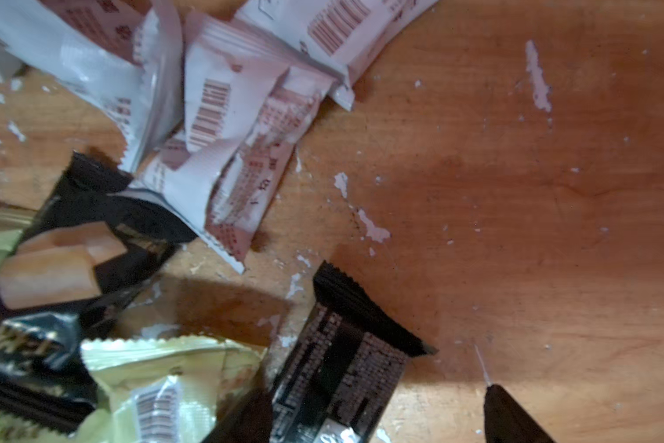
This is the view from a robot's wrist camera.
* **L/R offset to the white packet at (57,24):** left by 9.2 centimetres
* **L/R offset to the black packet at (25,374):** left by 11.0 centimetres
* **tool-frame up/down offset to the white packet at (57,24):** up by 10.0 centimetres
